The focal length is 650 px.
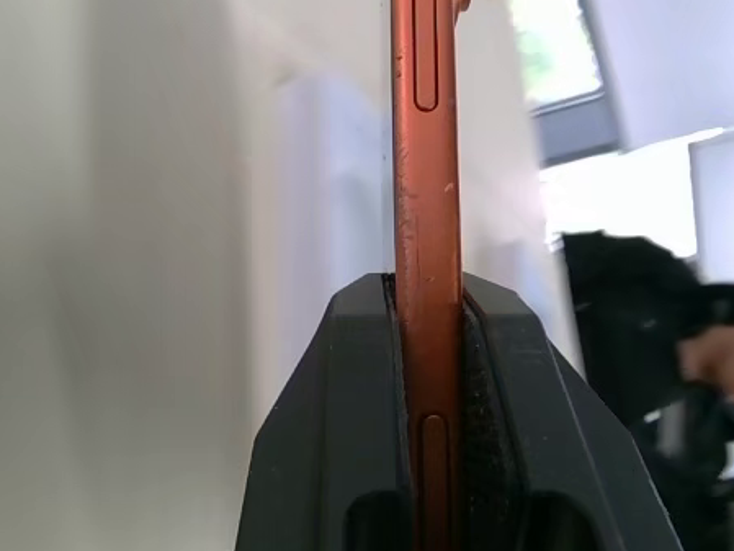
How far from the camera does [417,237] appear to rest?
8.0 cm

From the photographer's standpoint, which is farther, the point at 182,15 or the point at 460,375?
the point at 182,15

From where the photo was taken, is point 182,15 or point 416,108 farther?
point 182,15

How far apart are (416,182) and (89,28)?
11.3 cm

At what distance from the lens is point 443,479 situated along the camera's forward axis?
0.253 ft

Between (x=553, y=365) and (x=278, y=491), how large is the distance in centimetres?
3.3

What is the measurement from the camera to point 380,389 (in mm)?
66

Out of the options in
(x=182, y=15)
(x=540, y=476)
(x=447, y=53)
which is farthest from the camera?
(x=182, y=15)

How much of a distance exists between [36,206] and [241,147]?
0.080m

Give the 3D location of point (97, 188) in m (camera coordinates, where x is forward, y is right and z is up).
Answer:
(0.146, -0.062, 0.020)

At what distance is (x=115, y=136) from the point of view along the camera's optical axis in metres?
0.153

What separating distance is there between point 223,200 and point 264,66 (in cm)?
5.9

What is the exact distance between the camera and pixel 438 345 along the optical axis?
0.078 meters

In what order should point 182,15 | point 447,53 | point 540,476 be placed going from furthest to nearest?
1. point 182,15
2. point 447,53
3. point 540,476

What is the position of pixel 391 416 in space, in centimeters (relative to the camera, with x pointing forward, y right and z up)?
(6.4, 0.2, -1.4)

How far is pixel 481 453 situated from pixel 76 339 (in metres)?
0.099

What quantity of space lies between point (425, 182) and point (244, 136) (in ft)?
0.448

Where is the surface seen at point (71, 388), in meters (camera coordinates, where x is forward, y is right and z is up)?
(0.133, -0.061, -0.023)

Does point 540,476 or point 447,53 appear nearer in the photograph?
point 540,476

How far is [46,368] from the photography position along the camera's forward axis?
128 mm

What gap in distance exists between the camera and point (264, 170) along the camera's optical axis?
211mm

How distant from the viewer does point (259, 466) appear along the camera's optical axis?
6.3 cm

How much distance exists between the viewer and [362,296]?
3.29 inches
